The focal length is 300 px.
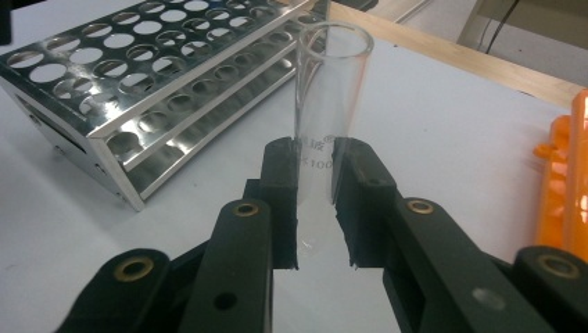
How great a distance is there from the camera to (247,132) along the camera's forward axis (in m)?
0.253

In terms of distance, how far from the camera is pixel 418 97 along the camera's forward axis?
29.5 cm

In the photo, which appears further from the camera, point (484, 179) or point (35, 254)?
point (484, 179)

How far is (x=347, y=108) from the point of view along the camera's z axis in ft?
0.238

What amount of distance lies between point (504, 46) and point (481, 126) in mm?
2033

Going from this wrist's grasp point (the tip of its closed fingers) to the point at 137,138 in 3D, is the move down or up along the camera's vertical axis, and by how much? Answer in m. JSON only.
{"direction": "up", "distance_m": 0.024}

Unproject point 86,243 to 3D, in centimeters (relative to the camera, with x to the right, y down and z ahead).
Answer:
(-12.8, 4.8, 18.6)

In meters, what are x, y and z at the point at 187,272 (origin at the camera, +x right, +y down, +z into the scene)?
(-0.023, 0.024, 0.067)

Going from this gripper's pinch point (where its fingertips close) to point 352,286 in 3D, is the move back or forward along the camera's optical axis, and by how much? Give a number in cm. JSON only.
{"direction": "forward", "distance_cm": 6.4}

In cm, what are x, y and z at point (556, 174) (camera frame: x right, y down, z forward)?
(18.7, 0.6, 21.3)

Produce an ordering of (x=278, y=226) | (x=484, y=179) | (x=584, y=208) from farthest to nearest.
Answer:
(x=484, y=179)
(x=584, y=208)
(x=278, y=226)

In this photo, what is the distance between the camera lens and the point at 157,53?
0.624 ft

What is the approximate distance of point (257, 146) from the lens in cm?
24.4

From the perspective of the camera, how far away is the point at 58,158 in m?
0.226

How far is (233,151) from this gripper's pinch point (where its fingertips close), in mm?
140

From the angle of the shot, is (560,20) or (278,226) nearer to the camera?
(278,226)

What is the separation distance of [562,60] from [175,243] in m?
2.369

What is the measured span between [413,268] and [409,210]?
0.051ft

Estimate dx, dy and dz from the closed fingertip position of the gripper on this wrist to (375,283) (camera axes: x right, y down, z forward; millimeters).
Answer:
(40, 63, 66)

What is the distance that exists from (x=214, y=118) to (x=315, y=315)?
0.154 m

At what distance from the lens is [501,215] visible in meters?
0.212

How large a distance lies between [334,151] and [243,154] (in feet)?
0.540

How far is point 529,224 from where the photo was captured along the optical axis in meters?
0.209

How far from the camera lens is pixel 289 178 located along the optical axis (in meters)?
0.080

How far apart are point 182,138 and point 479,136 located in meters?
0.248

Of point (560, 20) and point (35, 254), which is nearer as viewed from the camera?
point (35, 254)

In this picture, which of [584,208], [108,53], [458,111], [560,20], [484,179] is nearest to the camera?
[584,208]
